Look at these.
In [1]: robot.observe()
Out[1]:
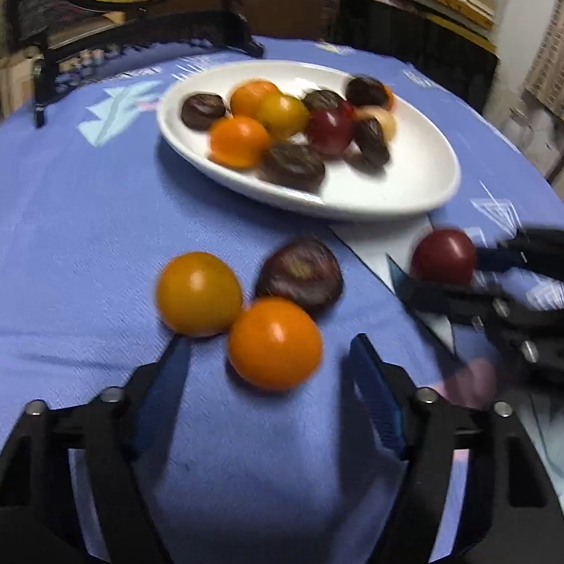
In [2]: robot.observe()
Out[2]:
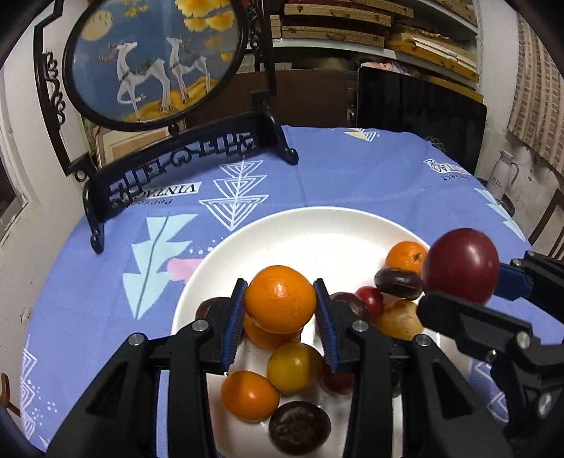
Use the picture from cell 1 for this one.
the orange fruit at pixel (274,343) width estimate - 1.4 inches.
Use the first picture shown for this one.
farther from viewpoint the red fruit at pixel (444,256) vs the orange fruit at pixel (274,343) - The red fruit.
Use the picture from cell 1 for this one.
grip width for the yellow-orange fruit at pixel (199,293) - 1.4 inches.
